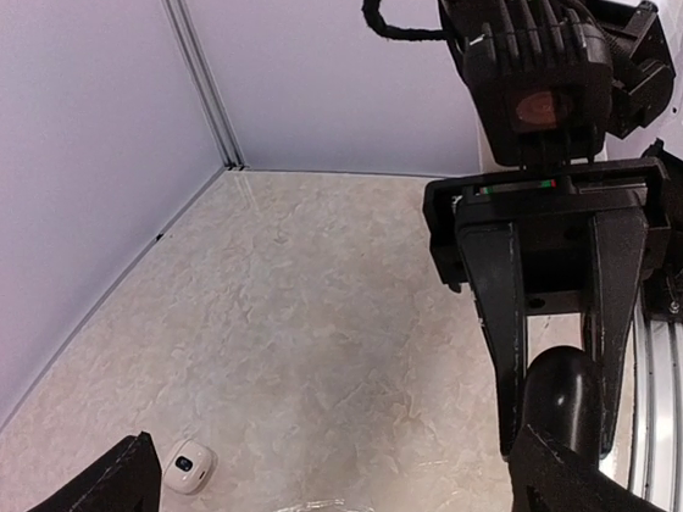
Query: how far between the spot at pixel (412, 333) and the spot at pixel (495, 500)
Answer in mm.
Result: They're about 196 mm apart.
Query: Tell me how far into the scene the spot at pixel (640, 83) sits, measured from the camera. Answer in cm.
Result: 17.5 cm from the camera.
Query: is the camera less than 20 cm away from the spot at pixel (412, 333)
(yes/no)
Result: No.
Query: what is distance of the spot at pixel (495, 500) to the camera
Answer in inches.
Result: The spot at pixel (495, 500) sits about 11.7 in away.
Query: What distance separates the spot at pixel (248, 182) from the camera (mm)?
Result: Approximately 772 mm.
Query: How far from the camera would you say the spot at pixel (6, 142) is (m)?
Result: 0.452 m, roughly.
